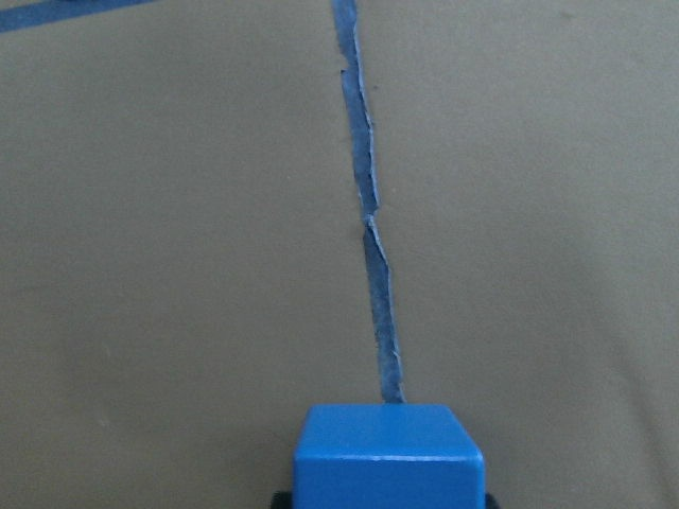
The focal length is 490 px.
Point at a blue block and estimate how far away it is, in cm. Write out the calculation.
Position in the image: (364, 456)
Edge pixels: (295, 456), (482, 456)
Size in the image = 482 − 295 = 187 px
Real size ≈ 4.7 cm
Distance = focal length × real size / size in the image = 490 × 4.7 / 187 = 12.3 cm
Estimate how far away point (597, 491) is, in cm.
17.0
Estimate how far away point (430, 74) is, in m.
0.184
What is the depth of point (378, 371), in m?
0.181
